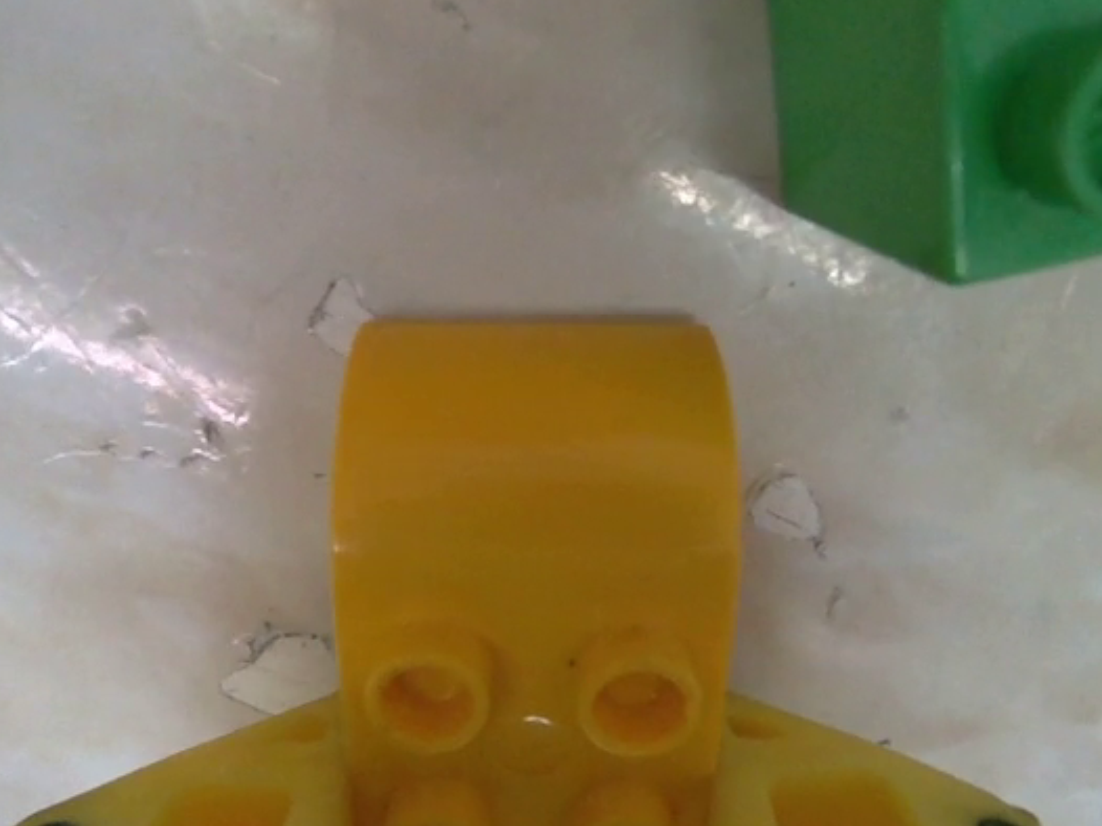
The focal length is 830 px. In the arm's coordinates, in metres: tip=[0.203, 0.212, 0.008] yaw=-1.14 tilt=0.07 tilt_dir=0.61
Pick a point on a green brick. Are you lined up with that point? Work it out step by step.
Green brick: at (975, 59)
Where the gripper would land: (508, 735)
Offset right in the image ≈ 0.025 m
Offset up in the image ≈ 0.069 m
Image right, in the arm's axes = (cos(yaw), sin(yaw)) = (cos(-1.14), sin(-1.14)) = (0.418, -0.909)
Image up, in the arm's axes = (-sin(yaw), cos(yaw)) = (0.909, 0.418)
Move = offset right · image right + offset up · image up = 0.025 · (0.418, -0.909) + 0.069 · (0.909, 0.418) = (0.073, 0.006) m
New position = tip + move = (0.203, 0.212) + (0.073, 0.006) = (0.276, 0.218) m
Distance to move = √(0.073² + 0.006²) = 0.073 m
Lined up (within 0.02 m)? 0.073 ≥ 0.02, so no
